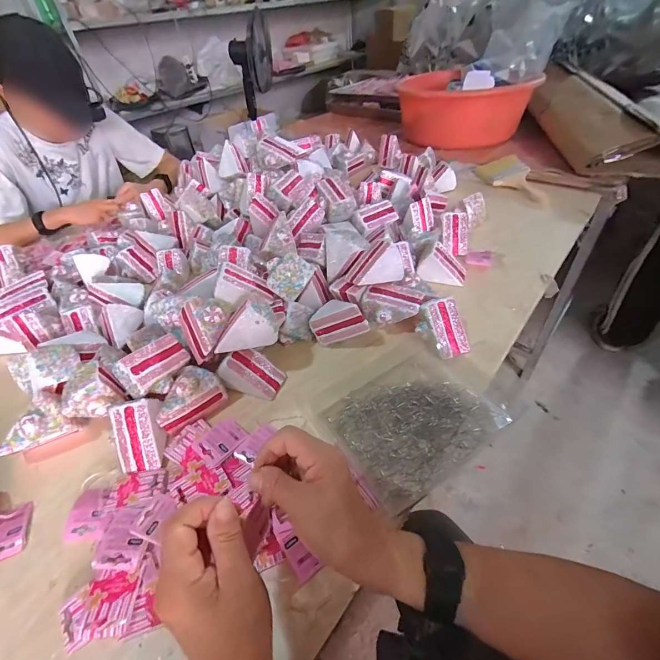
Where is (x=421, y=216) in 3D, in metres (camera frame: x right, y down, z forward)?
(0.184, -0.228, 0.689)

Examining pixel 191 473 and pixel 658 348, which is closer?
pixel 191 473

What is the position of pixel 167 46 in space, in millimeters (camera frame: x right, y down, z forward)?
(-1002, -1749, 2107)

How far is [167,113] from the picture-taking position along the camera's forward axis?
2347 mm

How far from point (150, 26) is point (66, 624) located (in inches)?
107.51

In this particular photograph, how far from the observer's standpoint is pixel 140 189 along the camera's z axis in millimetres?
955

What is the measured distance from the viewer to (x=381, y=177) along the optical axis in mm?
838

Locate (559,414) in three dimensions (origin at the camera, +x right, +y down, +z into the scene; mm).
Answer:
(853, 313, 1272)

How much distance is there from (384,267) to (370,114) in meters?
1.10

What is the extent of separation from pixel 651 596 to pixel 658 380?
1490 millimetres

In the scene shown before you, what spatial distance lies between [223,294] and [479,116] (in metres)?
0.92

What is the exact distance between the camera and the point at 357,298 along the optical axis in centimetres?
54.5

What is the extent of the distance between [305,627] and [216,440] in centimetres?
21.7

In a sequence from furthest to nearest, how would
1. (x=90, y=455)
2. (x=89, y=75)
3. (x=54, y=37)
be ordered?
(x=89, y=75), (x=54, y=37), (x=90, y=455)

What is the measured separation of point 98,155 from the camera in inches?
40.91

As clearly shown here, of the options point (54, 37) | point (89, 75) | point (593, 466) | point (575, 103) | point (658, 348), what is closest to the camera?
point (54, 37)

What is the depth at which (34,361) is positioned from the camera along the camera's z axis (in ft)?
1.51

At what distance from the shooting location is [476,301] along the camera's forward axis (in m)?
0.60

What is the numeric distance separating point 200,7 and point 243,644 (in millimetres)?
2954

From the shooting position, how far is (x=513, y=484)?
42.50 inches

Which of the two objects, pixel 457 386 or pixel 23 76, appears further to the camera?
pixel 23 76

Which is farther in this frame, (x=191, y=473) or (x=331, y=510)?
(x=191, y=473)

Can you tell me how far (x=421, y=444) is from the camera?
42.3 centimetres
